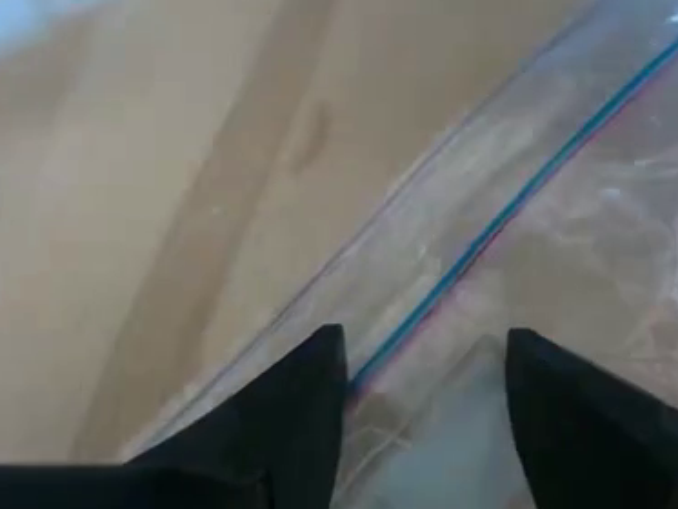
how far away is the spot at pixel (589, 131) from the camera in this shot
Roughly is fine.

About 0.12 m.

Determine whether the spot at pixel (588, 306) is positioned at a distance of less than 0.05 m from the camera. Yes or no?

No.

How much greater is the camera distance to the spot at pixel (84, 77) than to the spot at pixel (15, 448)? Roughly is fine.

About 0.02 m.

